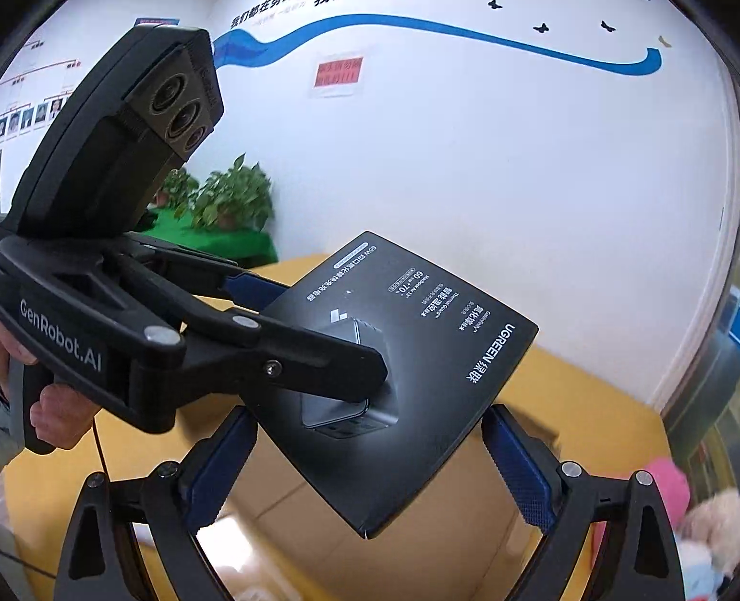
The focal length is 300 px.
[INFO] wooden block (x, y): Not in this picture
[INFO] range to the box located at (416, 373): 11 cm
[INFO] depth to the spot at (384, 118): 88 cm
